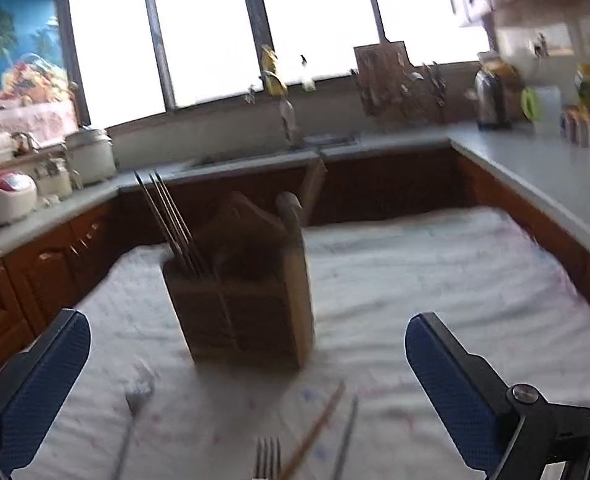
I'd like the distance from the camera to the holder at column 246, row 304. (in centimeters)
38.5
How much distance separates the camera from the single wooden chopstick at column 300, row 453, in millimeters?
293
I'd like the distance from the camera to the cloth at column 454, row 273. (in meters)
0.525
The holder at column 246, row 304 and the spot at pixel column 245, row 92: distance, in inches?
73.2
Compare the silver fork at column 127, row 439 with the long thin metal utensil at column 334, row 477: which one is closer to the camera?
long thin metal utensil
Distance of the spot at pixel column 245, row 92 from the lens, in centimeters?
200.2
